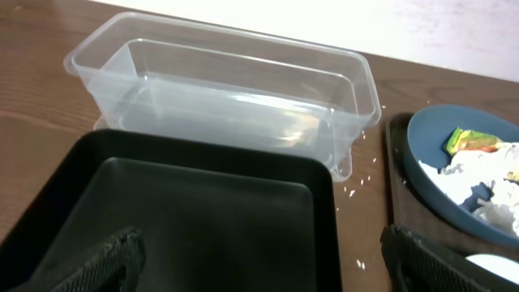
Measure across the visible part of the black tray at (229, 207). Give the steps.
Actual size: about 26.8 cm
Edge pixels: (28, 209), (334, 211)
Size in the image = sqrt((334 - 28)^2 + (211 - 209)^2) = 306 px
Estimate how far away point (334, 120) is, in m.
0.254
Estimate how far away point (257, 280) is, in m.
0.240
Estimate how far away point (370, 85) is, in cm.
28.6
